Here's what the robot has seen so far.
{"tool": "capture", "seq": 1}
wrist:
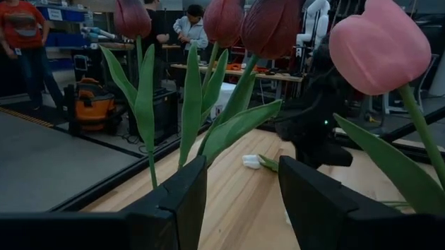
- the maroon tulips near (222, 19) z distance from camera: 0.16 m
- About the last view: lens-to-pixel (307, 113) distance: 0.38 m
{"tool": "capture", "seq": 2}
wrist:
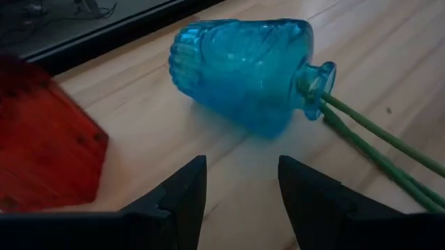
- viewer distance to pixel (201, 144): 0.15 m
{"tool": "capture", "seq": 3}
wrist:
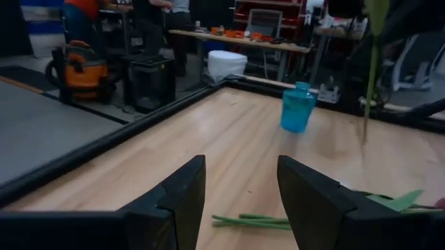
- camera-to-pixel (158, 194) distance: 0.07 m
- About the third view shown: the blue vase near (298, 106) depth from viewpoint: 0.46 m
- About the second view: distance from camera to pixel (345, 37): 0.23 m
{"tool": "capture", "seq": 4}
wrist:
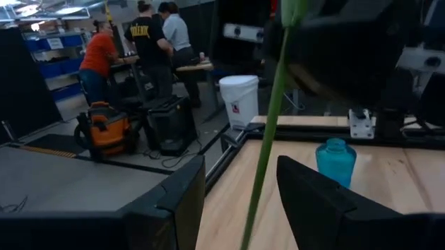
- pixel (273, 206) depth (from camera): 0.43 m
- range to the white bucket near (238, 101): 2.49 m
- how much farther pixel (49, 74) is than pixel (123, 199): 2.41 m
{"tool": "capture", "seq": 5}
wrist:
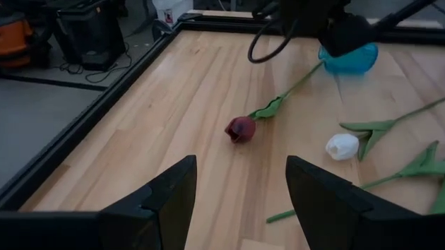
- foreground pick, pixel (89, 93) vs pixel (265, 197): pixel (265, 197)
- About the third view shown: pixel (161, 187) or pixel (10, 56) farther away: pixel (10, 56)
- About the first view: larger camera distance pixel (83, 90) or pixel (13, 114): pixel (13, 114)
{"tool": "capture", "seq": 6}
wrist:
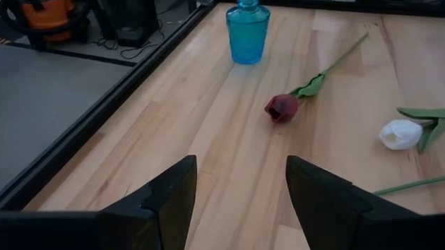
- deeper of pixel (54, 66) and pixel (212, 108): pixel (54, 66)
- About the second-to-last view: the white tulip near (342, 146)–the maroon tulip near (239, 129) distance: 0.13 m
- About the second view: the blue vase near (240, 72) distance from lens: 0.12 m
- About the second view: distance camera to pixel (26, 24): 2.12 m
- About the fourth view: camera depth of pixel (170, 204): 0.06 m
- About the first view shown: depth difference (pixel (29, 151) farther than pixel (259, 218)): 1.76 m
